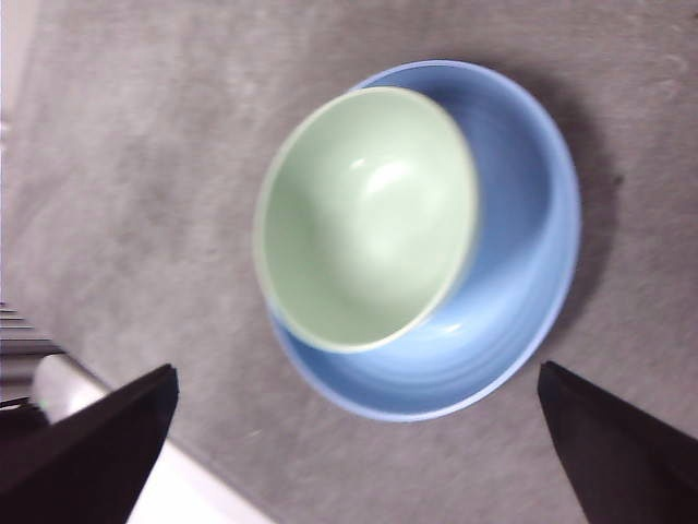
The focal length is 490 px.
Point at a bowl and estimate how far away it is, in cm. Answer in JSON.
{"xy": [365, 218], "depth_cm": 31.3}
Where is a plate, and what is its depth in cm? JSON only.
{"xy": [524, 274], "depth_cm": 25.9}
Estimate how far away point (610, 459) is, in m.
0.093
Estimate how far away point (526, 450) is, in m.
0.249
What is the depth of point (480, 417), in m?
0.265
